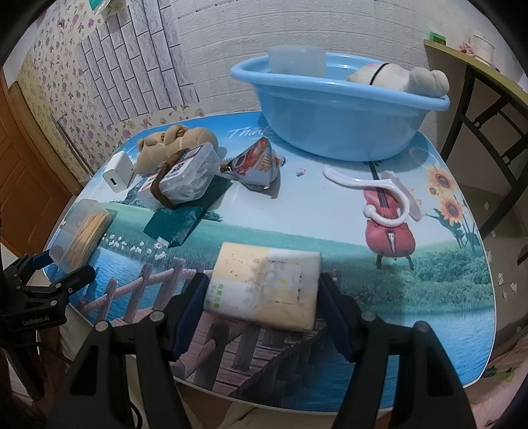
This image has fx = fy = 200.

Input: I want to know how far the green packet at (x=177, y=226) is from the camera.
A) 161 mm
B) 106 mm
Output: A) 161 mm
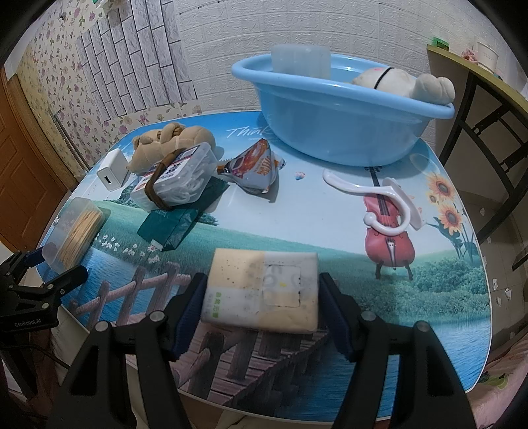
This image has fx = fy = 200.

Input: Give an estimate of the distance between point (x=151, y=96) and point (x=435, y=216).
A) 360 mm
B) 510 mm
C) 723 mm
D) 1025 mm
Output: D) 1025 mm
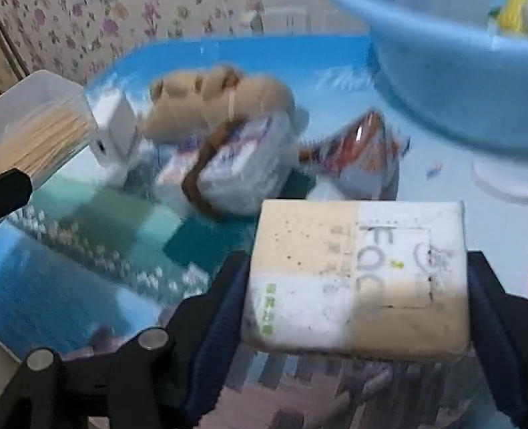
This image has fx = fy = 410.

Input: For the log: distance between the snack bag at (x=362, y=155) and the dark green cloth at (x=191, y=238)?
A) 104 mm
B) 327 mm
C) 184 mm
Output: A) 104 mm
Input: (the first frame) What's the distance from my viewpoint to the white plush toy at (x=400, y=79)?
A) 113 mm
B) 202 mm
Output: A) 113 mm
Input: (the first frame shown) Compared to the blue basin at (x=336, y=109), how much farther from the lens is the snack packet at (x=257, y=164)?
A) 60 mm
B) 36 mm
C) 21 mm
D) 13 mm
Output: B) 36 mm
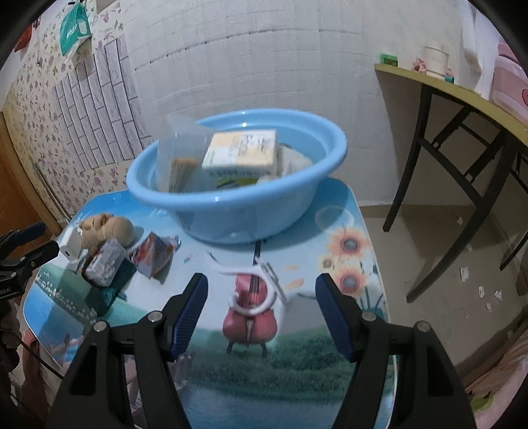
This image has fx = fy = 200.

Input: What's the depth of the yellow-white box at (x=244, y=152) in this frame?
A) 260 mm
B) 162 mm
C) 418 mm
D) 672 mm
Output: B) 162 mm
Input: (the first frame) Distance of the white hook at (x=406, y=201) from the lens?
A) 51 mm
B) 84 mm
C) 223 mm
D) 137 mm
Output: D) 137 mm
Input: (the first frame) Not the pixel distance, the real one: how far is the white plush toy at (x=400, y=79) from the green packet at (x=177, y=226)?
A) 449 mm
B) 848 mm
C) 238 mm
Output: C) 238 mm
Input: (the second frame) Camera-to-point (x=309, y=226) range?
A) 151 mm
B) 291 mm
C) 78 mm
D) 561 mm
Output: A) 151 mm
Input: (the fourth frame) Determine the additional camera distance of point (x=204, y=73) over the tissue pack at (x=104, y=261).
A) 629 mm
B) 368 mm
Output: B) 368 mm
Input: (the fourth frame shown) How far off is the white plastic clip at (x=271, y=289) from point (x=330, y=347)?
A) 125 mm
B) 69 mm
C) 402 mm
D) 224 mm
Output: B) 69 mm
